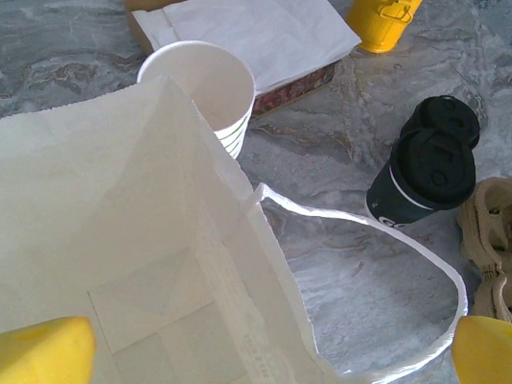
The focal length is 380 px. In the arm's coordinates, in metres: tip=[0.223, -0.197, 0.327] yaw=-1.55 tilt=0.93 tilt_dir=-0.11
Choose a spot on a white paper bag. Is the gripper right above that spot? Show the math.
White paper bag: pixel (105, 208)
Where the gripper would land: (216, 374)
Offset right in the picture ≈ -0.085 m
Offset up in the picture ≈ 0.091 m
Picture right, in the arm's axes = (cos(yaw), sin(yaw)) = (cos(-1.55), sin(-1.55)) = (0.021, -1.000)
Picture up, in the arm's axes = (-sin(yaw), cos(yaw)) = (1.000, 0.021)
Move = offset right * picture right + offset up * picture up = -0.085 * (0.021, -1.000) + 0.091 * (1.000, 0.021) = (0.089, 0.087) m
Target = tip + move = (0.223, -0.197) + (0.089, 0.087) = (0.312, -0.110) m
Distance to move = sqrt(0.089^2 + 0.087^2) = 0.124 m
Lined up (within 0.02 m)? 0.124 >= 0.02, so no
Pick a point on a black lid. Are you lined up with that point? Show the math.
Black lid: pixel (431, 160)
Where the gripper would land: (216, 374)
Offset right in the picture ≈ 0.189 m
Offset up in the picture ≈ 0.187 m
Picture right, in the arm's axes = (cos(yaw), sin(yaw)) = (cos(-1.55), sin(-1.55)) = (0.021, -1.000)
Picture up, in the arm's axes = (-sin(yaw), cos(yaw)) = (1.000, 0.021)
Move = offset right * picture right + offset up * picture up = 0.189 * (0.021, -1.000) + 0.187 * (1.000, 0.021) = (0.191, -0.185) m
Target = tip + move = (0.223, -0.197) + (0.191, -0.185) = (0.414, -0.382) m
Distance to move = sqrt(0.191^2 + (-0.185)^2) = 0.266 m
Lined up (within 0.02 m)? 0.266 >= 0.02, so no
